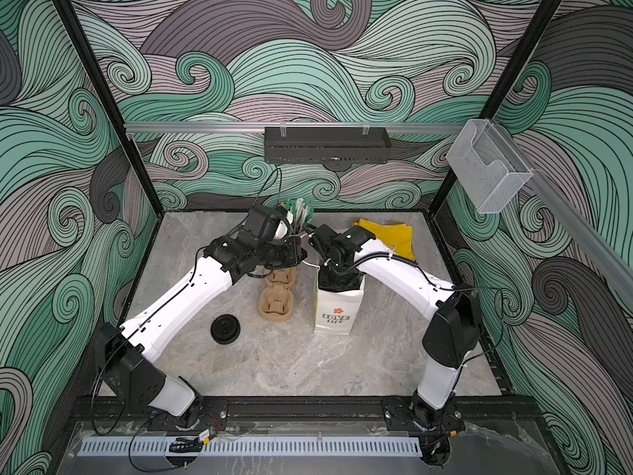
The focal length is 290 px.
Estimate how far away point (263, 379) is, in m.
0.810
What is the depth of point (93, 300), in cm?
85.7
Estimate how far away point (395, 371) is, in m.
0.823
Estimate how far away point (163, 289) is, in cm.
100.1
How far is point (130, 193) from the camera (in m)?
1.059
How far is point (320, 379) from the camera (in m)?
0.813
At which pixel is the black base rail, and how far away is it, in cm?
(465, 417), 76.2 cm
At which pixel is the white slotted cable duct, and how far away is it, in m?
(261, 445), 0.711 m
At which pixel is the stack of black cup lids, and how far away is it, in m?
(226, 328), 0.875 m
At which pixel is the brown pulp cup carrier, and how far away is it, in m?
(275, 304), 0.928 m
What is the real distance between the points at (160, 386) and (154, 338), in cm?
10.7
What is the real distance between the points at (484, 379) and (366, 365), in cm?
32.6
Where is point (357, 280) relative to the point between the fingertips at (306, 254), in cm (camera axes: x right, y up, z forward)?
12.0, -6.0, -4.6
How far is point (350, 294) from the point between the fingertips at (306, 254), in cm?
14.8
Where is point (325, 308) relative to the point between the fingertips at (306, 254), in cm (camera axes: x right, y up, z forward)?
5.4, -15.0, 3.7
